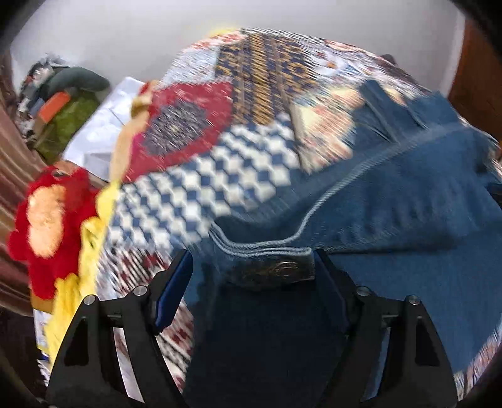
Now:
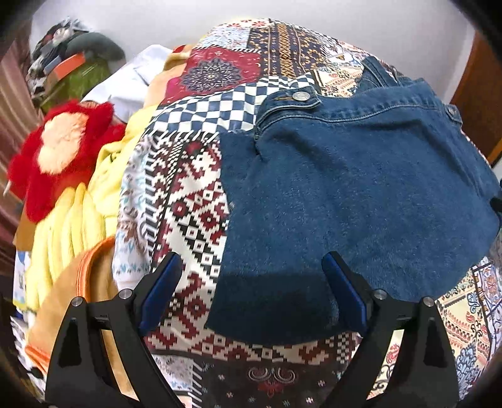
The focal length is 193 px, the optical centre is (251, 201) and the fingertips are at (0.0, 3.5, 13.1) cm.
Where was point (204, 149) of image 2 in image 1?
[162, 266]
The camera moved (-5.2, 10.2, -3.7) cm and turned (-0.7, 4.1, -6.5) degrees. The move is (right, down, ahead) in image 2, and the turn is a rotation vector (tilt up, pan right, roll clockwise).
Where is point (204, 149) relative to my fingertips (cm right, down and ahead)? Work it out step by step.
Same point in image 1: (162, 266)
Lens distortion: too large to triangulate
Depth ≈ 19.1 cm
Right of the camera ≈ -4.9 cm
Down from the camera ≈ -5.4 cm
From the fingertips = (right, down, depth) − fingertips = (-4.9, -5.4, 19.1) − (0.0, 3.5, 13.1) = (-4.9, -8.9, 6.0) cm
Is that point where the fingertips would close? no
